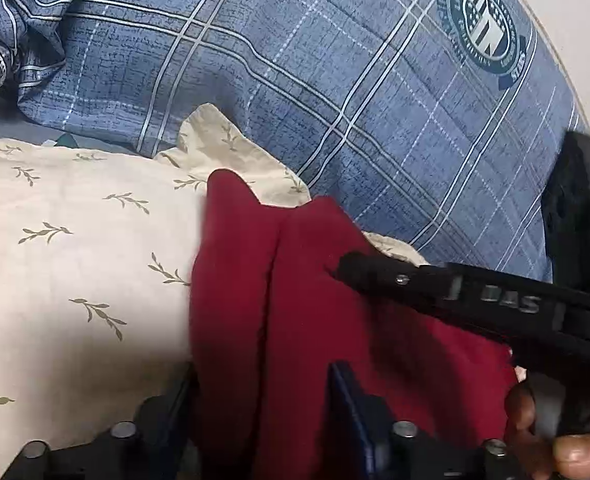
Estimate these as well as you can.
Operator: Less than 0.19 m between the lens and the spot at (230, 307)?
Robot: Yep.
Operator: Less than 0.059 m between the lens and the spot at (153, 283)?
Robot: Nope.
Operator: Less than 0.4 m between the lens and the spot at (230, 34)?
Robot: Yep.
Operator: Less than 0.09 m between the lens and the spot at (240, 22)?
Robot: Nope.
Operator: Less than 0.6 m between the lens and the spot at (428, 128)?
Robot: Yep.
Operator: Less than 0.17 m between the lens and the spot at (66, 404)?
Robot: Yep.
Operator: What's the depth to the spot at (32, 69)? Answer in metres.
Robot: Approx. 0.160 m.
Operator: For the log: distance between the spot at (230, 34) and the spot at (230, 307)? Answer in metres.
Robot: Approx. 0.202 m.
